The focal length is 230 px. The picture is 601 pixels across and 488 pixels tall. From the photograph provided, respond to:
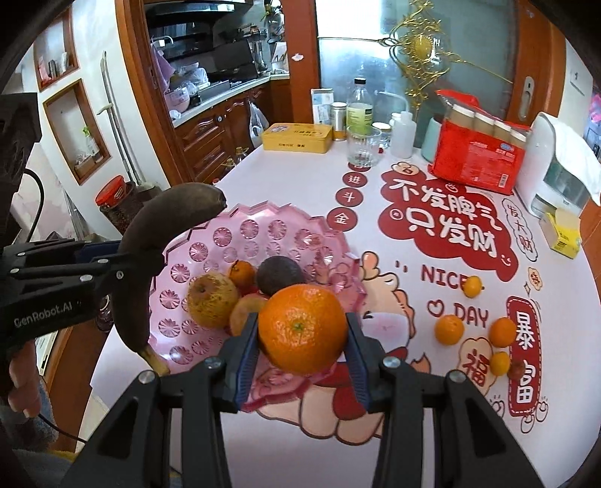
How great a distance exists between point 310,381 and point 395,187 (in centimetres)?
42.7

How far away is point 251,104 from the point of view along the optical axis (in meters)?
1.542

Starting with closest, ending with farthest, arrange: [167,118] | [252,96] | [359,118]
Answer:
[359,118] → [167,118] → [252,96]

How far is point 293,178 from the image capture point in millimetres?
489

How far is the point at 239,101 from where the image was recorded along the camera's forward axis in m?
1.403

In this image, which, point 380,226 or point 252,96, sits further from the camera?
point 252,96

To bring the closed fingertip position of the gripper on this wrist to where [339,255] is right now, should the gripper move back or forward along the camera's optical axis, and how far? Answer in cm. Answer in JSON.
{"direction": "forward", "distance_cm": 14.6}

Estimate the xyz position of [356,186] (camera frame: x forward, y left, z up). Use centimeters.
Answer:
(46.0, -11.7, 15.4)

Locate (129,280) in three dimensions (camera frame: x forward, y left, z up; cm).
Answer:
(11.4, 10.8, -1.4)

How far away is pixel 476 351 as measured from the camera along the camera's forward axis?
9.18 inches

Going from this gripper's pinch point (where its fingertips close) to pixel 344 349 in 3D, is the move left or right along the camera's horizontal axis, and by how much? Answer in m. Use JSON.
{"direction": "right", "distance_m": 0.020}

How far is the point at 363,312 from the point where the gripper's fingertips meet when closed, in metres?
0.185

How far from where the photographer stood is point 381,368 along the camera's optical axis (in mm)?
74

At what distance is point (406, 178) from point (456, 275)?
0.896 ft

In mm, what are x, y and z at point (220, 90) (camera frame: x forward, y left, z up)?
(1230, 575, 1193)

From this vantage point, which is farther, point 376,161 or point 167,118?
point 167,118

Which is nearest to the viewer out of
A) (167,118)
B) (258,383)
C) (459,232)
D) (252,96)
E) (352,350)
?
(352,350)

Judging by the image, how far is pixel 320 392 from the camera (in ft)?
0.766

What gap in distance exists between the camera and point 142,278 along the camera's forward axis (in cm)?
12.5

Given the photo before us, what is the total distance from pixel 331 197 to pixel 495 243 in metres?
0.362

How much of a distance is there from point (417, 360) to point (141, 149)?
1.482 metres

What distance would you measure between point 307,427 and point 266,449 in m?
0.056

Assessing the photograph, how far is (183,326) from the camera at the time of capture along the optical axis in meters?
0.260

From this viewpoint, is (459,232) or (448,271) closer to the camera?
(448,271)

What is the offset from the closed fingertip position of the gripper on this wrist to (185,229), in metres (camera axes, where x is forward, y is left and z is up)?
(0.003, 0.075, 0.055)

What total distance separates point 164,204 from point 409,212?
16.15 inches

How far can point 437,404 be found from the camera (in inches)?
2.41
